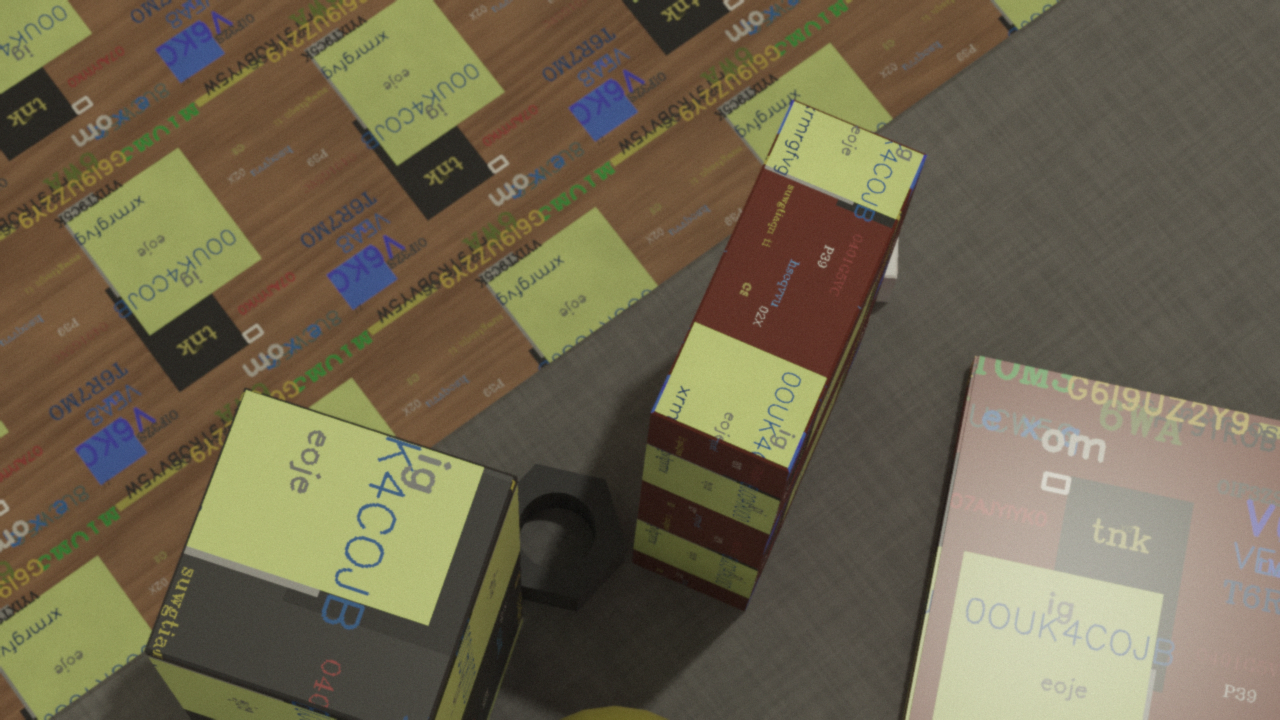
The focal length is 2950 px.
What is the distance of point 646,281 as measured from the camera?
1690mm

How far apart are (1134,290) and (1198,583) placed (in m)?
0.101

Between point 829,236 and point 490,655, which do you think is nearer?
point 829,236

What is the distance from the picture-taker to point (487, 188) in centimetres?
170.3

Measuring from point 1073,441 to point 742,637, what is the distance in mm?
121

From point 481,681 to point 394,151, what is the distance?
2.966 feet

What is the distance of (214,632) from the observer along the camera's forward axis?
2.388ft

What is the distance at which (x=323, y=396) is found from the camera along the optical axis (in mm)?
1665

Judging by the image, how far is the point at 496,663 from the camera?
2.846 feet

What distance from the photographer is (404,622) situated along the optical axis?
0.730 meters

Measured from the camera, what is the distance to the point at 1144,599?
0.914 metres

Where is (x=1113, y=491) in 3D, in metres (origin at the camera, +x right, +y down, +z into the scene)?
(0.148, 0.041, 0.923)

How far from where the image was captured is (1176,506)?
0.922m

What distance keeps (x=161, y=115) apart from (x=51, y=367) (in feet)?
0.533

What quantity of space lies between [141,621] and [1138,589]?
2.735 ft

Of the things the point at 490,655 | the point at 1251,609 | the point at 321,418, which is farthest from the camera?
the point at 1251,609

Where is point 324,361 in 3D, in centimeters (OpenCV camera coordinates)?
(-17.9, 0.1, 167.1)

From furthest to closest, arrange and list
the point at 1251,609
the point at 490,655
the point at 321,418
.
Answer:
the point at 1251,609, the point at 490,655, the point at 321,418

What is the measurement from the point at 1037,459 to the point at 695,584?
115 millimetres

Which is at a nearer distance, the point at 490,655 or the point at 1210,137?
the point at 490,655

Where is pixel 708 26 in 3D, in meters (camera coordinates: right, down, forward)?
(0.040, -0.196, 1.737)

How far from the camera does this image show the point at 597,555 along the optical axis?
0.904 metres
